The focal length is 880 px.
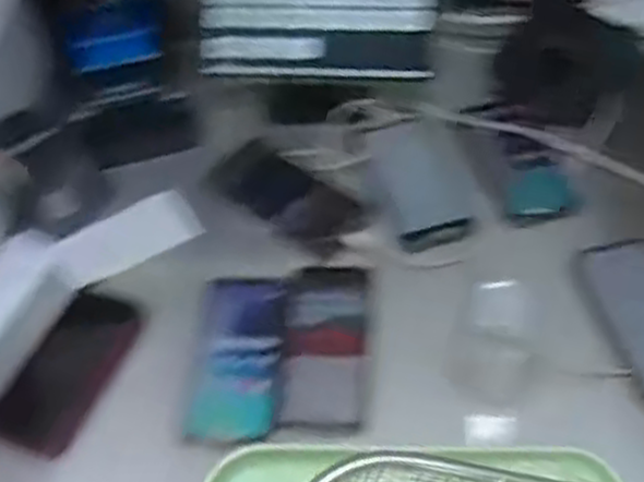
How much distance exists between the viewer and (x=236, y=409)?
75.0cm

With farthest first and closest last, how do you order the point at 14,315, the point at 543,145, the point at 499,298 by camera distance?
the point at 543,145 → the point at 14,315 → the point at 499,298

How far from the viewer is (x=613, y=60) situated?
41.59 inches

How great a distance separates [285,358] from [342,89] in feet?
1.112

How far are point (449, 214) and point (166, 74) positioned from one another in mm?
363

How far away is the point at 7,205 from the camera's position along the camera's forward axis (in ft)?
2.937

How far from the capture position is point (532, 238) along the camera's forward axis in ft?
2.778

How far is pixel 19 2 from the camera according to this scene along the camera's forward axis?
90.1 cm

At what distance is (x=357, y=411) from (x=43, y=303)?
32.1 cm

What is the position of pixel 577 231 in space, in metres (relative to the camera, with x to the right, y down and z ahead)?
(0.248, -0.009, 0.846)

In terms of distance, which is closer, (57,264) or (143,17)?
(57,264)

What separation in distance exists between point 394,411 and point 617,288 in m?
0.238

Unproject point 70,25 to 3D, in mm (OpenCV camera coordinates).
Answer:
(-269, -230, 943)

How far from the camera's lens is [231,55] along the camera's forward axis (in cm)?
96.9

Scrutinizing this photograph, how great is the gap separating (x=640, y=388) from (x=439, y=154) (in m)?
0.324

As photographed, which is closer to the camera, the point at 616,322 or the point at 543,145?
the point at 616,322

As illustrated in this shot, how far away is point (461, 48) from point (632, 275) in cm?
37.7

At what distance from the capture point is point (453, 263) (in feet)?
2.740

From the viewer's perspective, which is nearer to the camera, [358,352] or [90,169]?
[358,352]

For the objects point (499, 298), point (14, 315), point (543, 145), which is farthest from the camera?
point (543, 145)

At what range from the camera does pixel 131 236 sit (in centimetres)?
88.5

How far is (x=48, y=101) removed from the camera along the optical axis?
910 mm

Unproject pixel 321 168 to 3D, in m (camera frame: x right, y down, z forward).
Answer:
(0.000, -0.078, 0.943)
